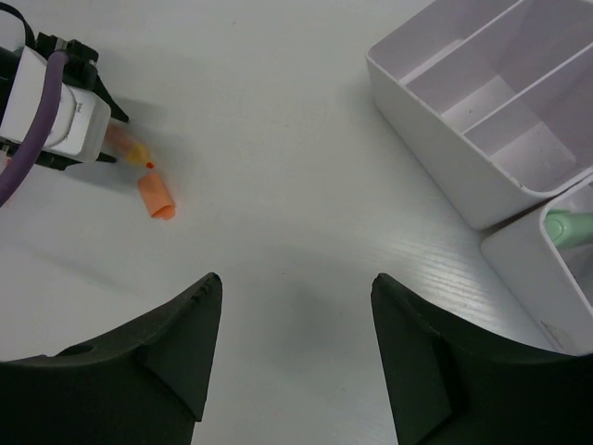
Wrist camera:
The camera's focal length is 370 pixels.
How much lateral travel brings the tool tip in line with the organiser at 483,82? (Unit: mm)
I'd say 146 mm to the right.
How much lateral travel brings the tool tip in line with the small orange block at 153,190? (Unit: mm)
I'd say 133 mm to the left.
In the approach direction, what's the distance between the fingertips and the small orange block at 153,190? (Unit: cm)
Around 16.7 cm to go.
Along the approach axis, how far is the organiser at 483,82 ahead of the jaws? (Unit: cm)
Roughly 18.8 cm ahead of the tips.
